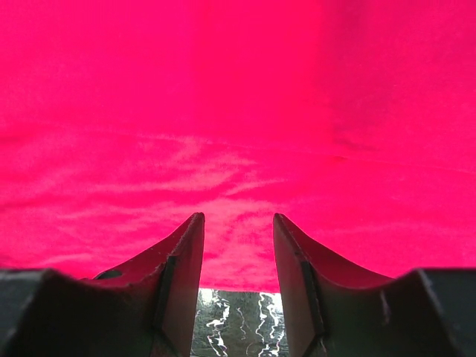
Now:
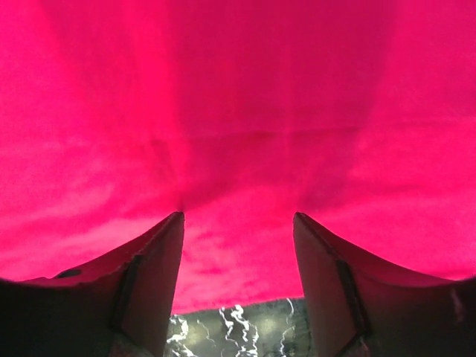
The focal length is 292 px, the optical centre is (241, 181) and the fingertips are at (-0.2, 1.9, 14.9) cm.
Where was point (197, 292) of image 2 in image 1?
[250, 274]
